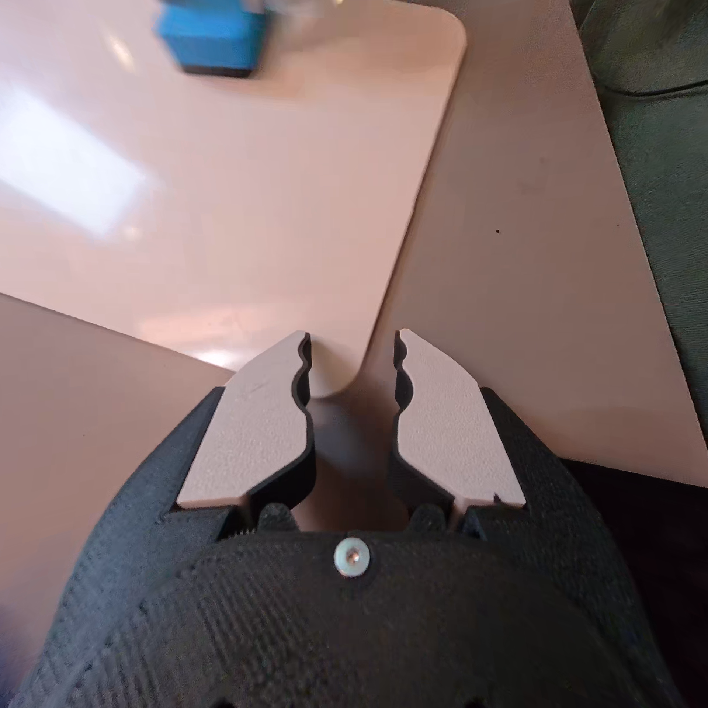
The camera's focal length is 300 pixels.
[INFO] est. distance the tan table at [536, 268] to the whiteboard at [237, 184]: 16 cm
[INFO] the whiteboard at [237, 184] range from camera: 16 cm
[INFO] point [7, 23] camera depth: 19 cm
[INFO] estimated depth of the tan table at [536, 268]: 15 cm
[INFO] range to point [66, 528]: 14 cm
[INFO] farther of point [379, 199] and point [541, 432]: point [379, 199]
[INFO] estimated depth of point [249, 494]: 6 cm
